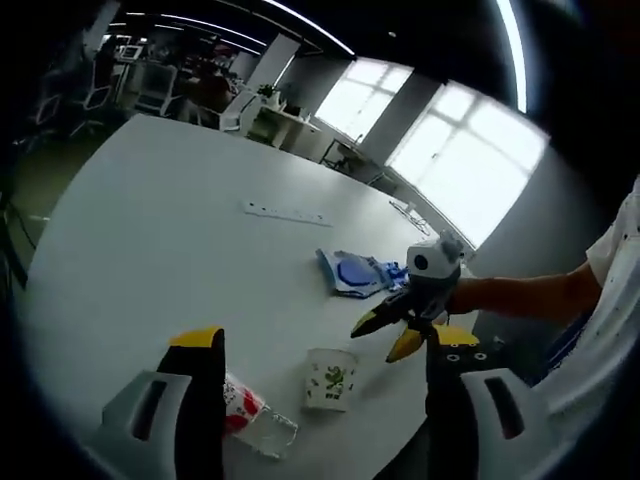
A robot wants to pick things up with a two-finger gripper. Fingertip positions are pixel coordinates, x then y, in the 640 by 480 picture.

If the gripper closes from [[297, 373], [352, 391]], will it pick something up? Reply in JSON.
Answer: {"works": true}

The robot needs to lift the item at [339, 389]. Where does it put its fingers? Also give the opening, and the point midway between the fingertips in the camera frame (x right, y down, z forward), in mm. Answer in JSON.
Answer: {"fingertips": [[297, 363], [354, 381]], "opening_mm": 89, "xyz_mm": [3, 178, 235]}

